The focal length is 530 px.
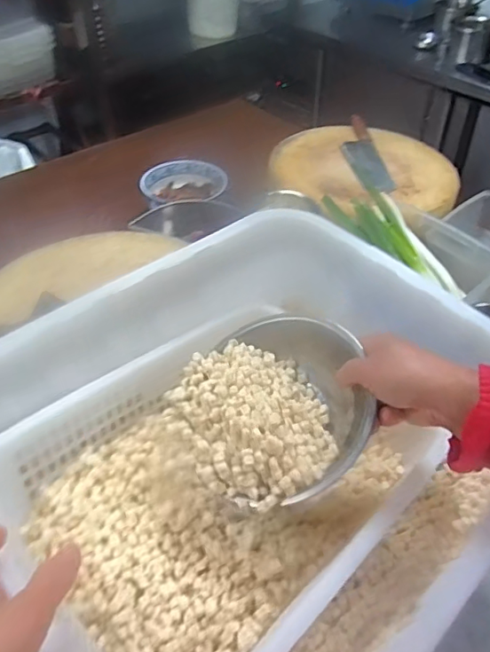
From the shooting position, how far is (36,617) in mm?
298

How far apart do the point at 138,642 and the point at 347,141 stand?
1.114 meters

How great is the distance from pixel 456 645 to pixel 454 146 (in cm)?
190.2

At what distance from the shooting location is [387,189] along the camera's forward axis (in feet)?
3.656

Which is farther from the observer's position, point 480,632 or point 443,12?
point 443,12

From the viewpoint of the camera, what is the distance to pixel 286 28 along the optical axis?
2166 millimetres

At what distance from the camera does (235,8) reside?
2.535 meters

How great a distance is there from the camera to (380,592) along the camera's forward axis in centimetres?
43.8

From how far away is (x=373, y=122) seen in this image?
7.069 feet

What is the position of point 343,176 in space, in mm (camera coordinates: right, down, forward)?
(218, -329, 1127)

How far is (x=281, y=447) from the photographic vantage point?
1.324ft

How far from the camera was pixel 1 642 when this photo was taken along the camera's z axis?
280 millimetres

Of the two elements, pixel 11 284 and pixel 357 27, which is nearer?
pixel 11 284

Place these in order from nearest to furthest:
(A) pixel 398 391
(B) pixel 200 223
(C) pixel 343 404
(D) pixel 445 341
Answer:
1. (A) pixel 398 391
2. (C) pixel 343 404
3. (D) pixel 445 341
4. (B) pixel 200 223

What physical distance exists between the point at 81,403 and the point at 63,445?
0.039m

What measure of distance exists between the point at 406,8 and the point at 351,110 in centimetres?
50.6

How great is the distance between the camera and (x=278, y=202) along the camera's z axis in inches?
39.65

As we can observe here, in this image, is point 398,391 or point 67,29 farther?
point 67,29

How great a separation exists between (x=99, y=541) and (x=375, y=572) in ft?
0.763

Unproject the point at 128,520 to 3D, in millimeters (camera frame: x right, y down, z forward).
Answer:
(-98, 163, 477)

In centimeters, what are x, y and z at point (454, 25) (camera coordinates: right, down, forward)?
(80.1, -115.0, 187.2)

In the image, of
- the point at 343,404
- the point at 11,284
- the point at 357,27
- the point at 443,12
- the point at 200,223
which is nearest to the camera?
the point at 343,404

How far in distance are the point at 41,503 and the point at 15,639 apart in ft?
0.700
